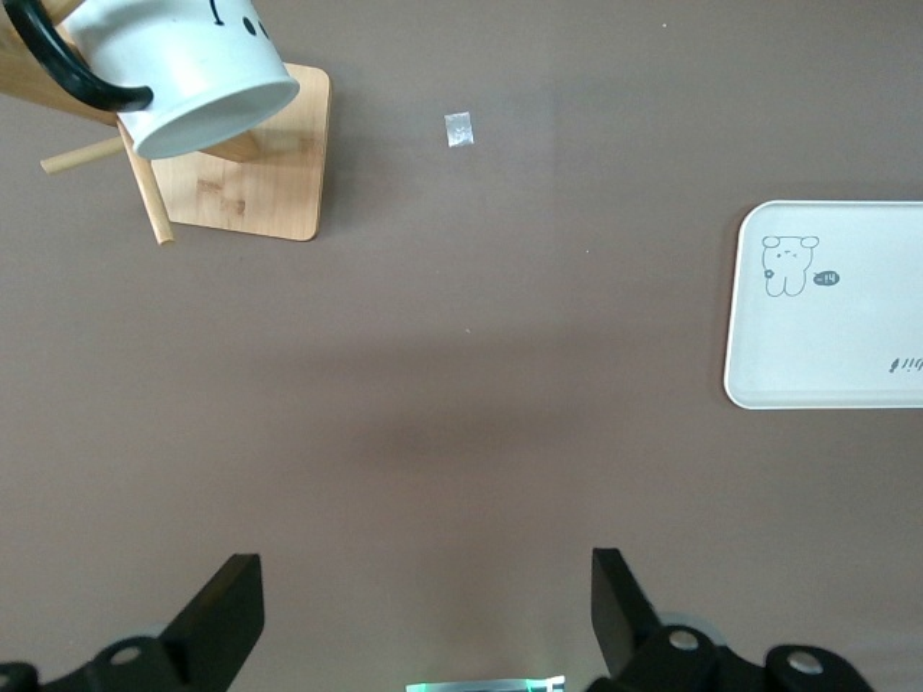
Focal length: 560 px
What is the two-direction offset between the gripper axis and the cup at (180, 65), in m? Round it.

left 0.12 m, then up 0.19 m

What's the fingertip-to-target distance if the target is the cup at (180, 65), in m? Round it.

roughly 0.25 m

